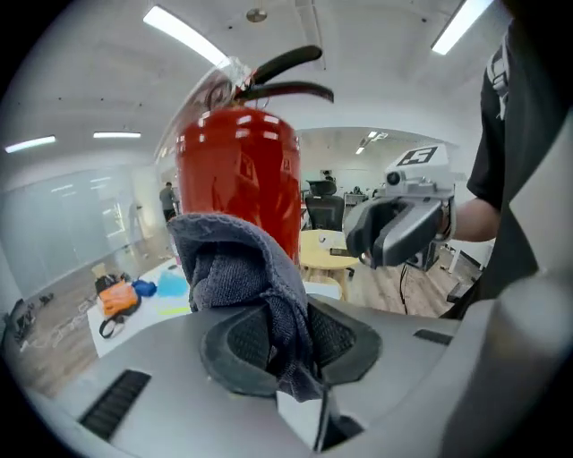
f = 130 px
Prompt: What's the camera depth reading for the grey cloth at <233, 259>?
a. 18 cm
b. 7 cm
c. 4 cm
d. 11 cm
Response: b

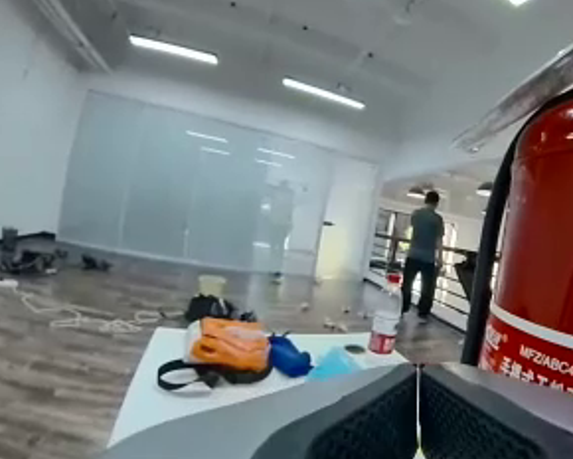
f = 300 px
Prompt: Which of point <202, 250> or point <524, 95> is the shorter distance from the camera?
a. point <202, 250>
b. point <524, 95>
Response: b

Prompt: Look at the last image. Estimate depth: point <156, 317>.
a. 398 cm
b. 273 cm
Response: b

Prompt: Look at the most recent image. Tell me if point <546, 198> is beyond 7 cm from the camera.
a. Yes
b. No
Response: a

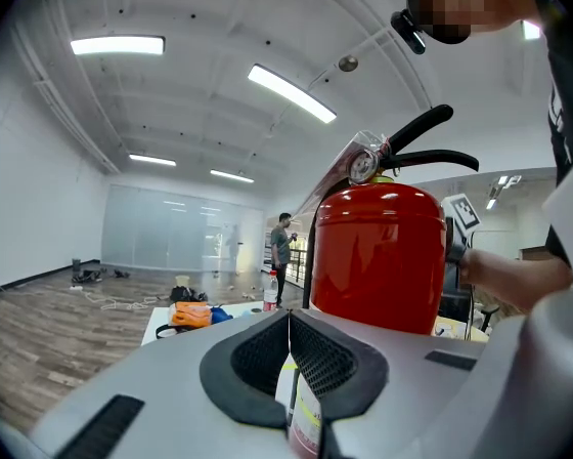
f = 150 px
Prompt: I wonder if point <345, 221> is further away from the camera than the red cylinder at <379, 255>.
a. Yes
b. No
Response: a

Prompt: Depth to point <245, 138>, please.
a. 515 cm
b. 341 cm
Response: b

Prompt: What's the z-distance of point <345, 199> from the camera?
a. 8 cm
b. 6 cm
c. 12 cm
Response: c

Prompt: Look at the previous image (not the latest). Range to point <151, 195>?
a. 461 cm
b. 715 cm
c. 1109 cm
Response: a

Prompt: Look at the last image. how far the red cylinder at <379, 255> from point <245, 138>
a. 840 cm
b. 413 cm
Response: b

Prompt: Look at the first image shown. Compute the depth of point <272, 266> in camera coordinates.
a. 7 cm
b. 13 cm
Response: a

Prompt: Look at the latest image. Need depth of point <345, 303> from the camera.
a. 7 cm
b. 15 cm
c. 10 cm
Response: c

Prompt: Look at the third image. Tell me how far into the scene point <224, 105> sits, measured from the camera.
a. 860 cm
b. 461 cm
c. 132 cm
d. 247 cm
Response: d

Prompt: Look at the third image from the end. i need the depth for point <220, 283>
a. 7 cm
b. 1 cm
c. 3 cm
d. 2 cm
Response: a

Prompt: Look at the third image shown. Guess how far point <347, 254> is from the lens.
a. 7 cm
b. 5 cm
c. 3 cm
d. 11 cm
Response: d

